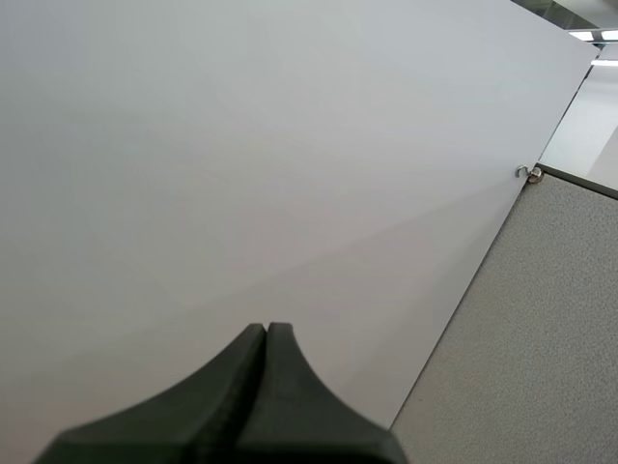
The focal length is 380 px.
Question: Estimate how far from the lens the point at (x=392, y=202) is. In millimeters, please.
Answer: 441 millimeters

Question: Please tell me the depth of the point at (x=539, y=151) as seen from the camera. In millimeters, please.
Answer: 443 millimeters

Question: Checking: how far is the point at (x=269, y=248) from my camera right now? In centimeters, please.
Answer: 43.8 centimeters

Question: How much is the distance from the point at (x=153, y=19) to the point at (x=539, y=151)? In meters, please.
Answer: 0.433 meters

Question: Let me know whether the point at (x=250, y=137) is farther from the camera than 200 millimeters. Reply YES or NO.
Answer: YES

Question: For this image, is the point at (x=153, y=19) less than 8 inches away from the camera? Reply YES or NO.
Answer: NO

